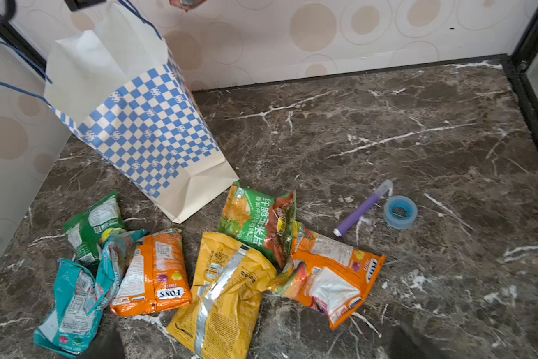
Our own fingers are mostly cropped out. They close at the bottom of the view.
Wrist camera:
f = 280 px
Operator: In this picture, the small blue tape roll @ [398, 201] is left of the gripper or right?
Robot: right
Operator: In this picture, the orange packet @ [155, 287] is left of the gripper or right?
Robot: left
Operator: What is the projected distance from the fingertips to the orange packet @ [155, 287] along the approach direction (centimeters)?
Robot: 27.9 cm
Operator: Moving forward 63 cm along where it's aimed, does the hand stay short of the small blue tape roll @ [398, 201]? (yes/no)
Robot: no
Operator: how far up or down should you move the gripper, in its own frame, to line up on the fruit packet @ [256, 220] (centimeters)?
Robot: down 18.0 cm
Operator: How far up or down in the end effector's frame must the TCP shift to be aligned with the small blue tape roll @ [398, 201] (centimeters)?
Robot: down 14.3 cm
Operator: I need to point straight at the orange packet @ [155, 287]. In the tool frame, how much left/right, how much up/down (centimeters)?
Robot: left 17.7 cm; down 26.2 cm
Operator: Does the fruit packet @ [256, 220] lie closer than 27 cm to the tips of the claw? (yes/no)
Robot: no
